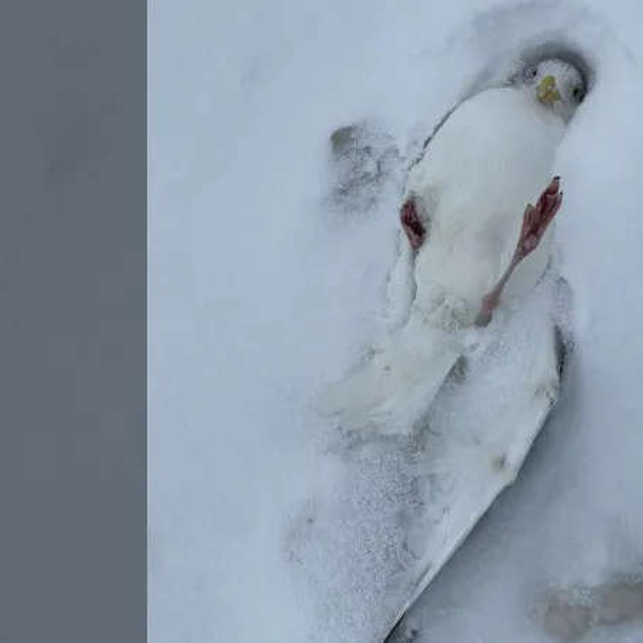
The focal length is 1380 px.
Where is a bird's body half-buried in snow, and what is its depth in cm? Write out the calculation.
Location: (465, 242)
Endpoints: (370, 430), (553, 59)
Size in pixels = √((553 − 370)² + (430 − 59)²) = 414 px
Real size ≈ 43.0 cm
Depth = focal length × real size ÷ size in pixels = 1380 × 43.0 ÷ 414 = 143.3 cm
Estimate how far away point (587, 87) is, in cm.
150.7
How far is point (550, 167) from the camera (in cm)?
146.8
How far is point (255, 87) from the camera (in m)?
1.562
